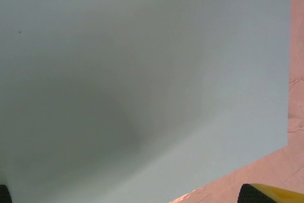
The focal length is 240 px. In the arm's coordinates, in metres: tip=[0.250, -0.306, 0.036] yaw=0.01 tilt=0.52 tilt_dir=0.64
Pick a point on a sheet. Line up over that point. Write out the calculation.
Sheet: pixel (112, 82)
Going straight down, the gripper lands at: (105, 177)
Gap right in the picture ≈ 0.003 m
Gap up in the picture ≈ 0.044 m
Picture right, in the arm's axes = (cos(yaw), sin(yaw)) = (cos(0.01), sin(0.01)) = (1.000, 0.010)
Picture up, in the arm's axes = (-sin(yaw), cos(yaw)) = (-0.010, 1.000)
Move = gap right * picture right + gap up * picture up = 0.003 * (1.000, 0.010) + 0.044 * (-0.010, 1.000) = (0.003, 0.044) m
Target = tip + move = (0.250, -0.306) + (0.003, 0.044) = (0.253, -0.262) m
Length of the move = sqrt(0.003^2 + 0.044^2) = 0.044 m
Lined up before the move (within 0.02 m)? 0.044 >= 0.02, so no
